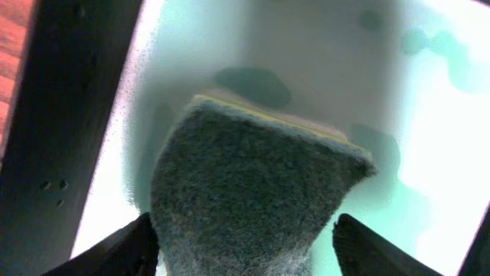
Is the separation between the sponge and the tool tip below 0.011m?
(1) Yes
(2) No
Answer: (2) No
